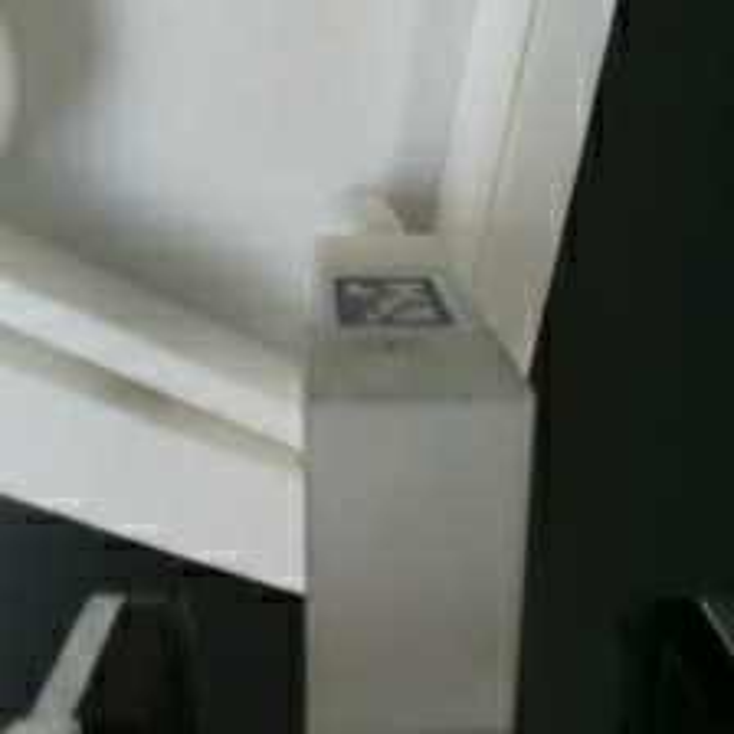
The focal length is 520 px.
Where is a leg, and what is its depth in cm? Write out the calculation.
Location: (417, 460)
Edges: (309, 468), (529, 468)
Size in the image = 529 - 309 = 220 px
Physical size ~ 3.3 cm
Depth = focal length * physical size / size in the image = 520 * 3.3 / 220 = 7.8 cm
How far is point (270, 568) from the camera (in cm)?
14.5
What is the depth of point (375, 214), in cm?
14.9
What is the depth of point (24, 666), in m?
0.168
